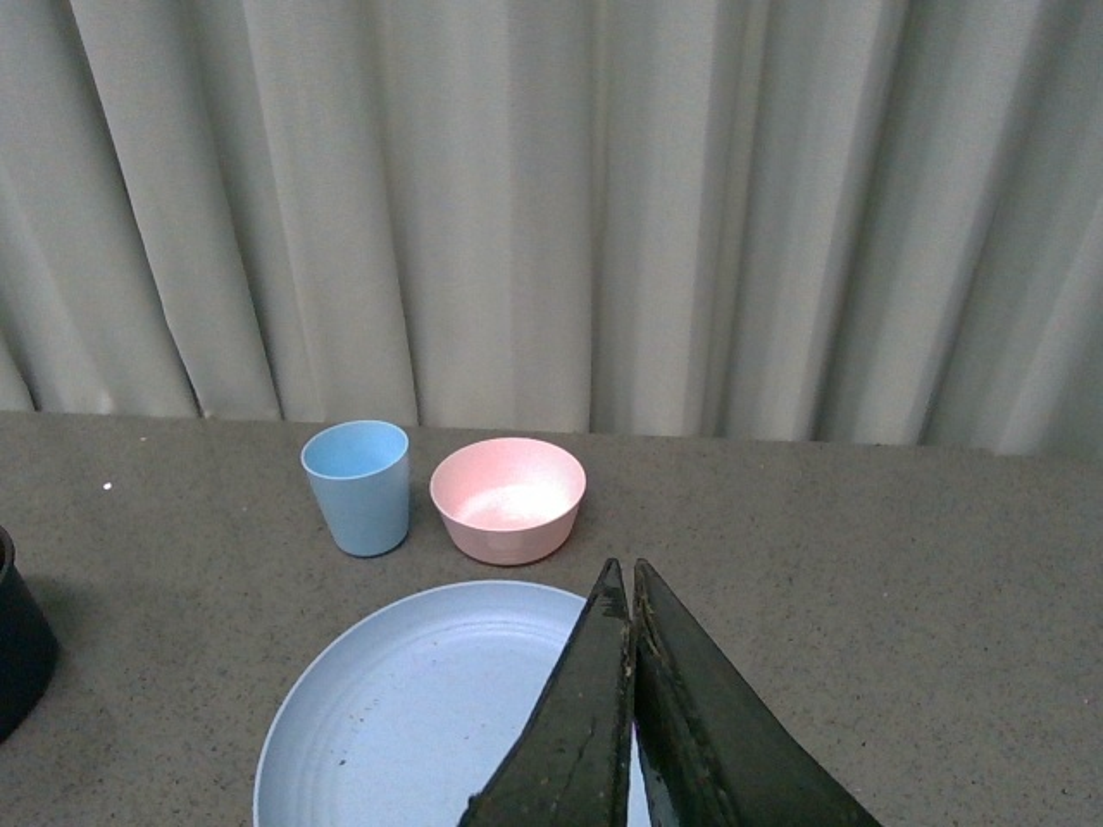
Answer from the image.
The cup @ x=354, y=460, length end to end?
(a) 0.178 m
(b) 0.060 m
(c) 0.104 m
(c) 0.104 m
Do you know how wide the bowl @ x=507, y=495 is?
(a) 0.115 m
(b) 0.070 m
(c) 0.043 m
(a) 0.115 m
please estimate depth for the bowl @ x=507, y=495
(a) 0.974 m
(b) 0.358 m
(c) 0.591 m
(c) 0.591 m
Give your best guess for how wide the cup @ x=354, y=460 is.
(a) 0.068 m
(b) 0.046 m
(a) 0.068 m
